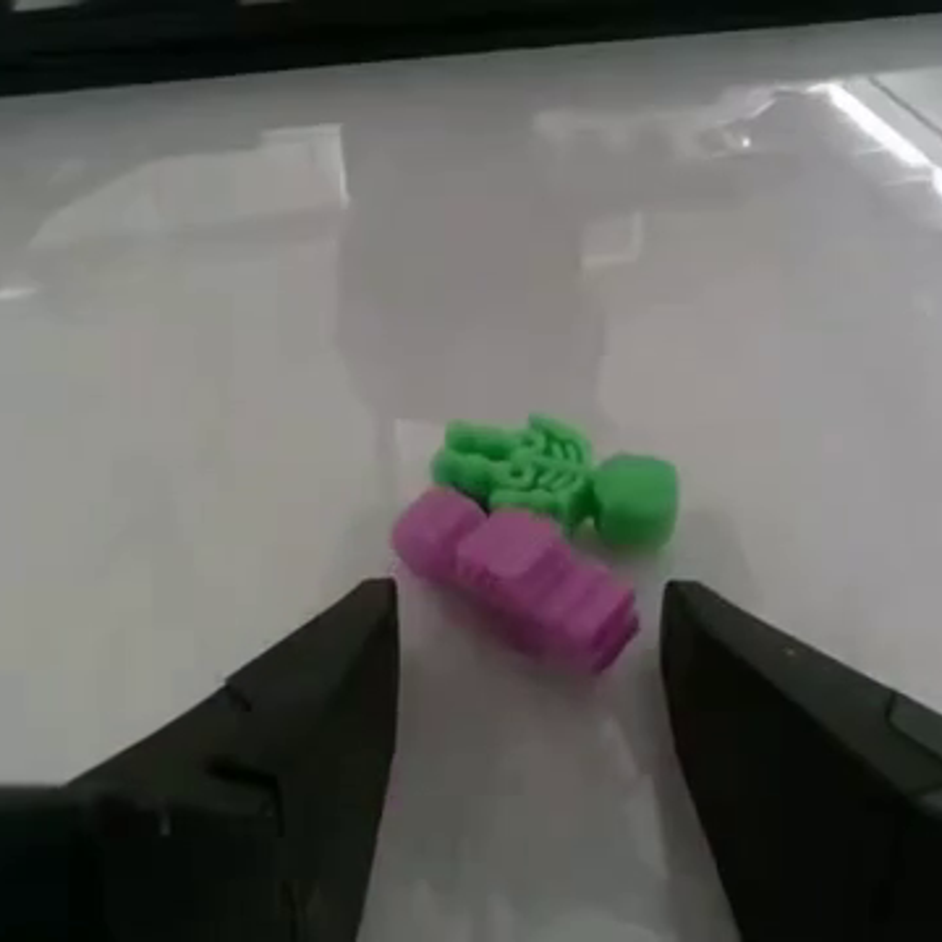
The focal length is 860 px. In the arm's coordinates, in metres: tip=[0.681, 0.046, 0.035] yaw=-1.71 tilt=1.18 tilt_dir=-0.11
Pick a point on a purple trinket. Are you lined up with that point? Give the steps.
Purple trinket: at (516, 582)
Spot straight below the gripper: (529, 619)
Error right in the picture ≈ -0.002 m
Error up in the picture ≈ 0.004 m
Picture right, in the arm's axes = (cos(yaw), sin(yaw)) = (cos(-1.71), sin(-1.71)) = (-0.139, -0.990)
Picture up, in the arm's axes = (-sin(yaw), cos(yaw)) = (0.990, -0.139)
Move = error right * picture right + error up * picture up = -0.002 * (-0.139, -0.990) + 0.004 * (0.990, -0.139) = (0.004, 0.001) m
New position = tip + move = (0.681, 0.046) + (0.004, 0.001) = (0.685, 0.047) m
Length of the move = sqrt(0.004^2 + 0.001^2) = 0.004 m
Lined up (within 0.02 m)? 0.004 < 0.02, so yes
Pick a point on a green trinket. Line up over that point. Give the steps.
Green trinket: at (548, 485)
Spot straight below the gripper: (529, 619)
Error right in the picture ≈ 0.004 m
Error up in the picture ≈ 0.022 m
Picture right, in the arm's axes = (cos(yaw), sin(yaw)) = (cos(-1.71), sin(-1.71)) = (-0.139, -0.990)
Picture up, in the arm's axes = (-sin(yaw), cos(yaw)) = (0.990, -0.139)
Move = error right * picture right + error up * picture up = 0.004 * (-0.139, -0.990) + 0.022 * (0.990, -0.139) = (0.021, -0.007) m
New position = tip + move = (0.681, 0.046) + (0.021, -0.007) = (0.702, 0.039) m
Length of the move = sqrt(0.021^2 + (-0.007)^2) = 0.022 m
Lined up before moving (within 0.02 m)? 0.022 >= 0.02, so no
